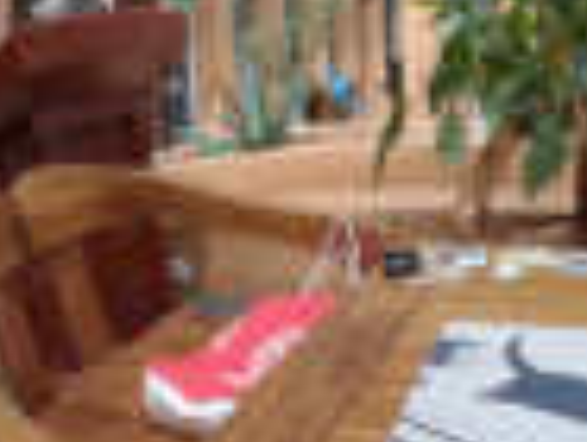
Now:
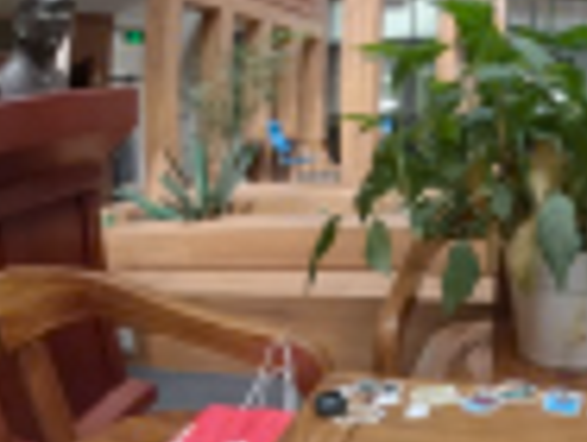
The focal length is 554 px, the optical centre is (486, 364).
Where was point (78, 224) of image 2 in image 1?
[127, 148]
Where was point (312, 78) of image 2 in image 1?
[370, 25]
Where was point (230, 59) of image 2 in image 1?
[284, 8]
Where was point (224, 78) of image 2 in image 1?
[279, 26]
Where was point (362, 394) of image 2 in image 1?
[441, 256]
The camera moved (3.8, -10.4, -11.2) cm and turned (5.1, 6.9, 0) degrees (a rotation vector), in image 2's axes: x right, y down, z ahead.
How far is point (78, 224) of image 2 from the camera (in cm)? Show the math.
Same point in image 1: (127, 148)
Lens distortion: too large to triangulate
Estimated depth ≈ 128.1 cm
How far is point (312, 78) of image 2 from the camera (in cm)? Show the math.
Same point in image 1: (370, 25)
Lens distortion: too large to triangulate
Estimated depth ≈ 640.6 cm
